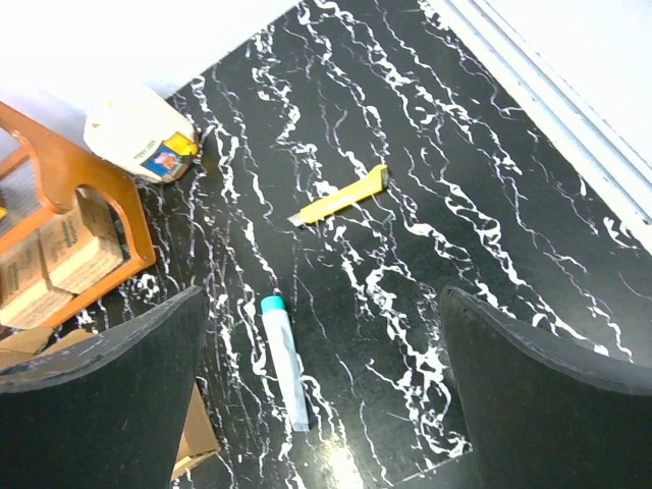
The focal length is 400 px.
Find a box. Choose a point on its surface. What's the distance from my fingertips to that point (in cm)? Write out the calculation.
Where the fingertips would meet: at (325, 300), depth ≈ 14.9 cm
Box: at (79, 243), depth ≈ 58.4 cm
Ahead = object depth − fingertip depth = 58.4 − 14.9 = 43.5 cm
Right of the fingertips ≈ -36.8 cm
Down from the fingertips ≈ -2.6 cm
Total distance = √(ahead² + right² + down²) = √(43.5² + (-36.8)² + (-2.6)²) = 57.0 cm
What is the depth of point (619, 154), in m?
0.422
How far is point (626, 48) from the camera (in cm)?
37.7
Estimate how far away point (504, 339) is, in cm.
9.6
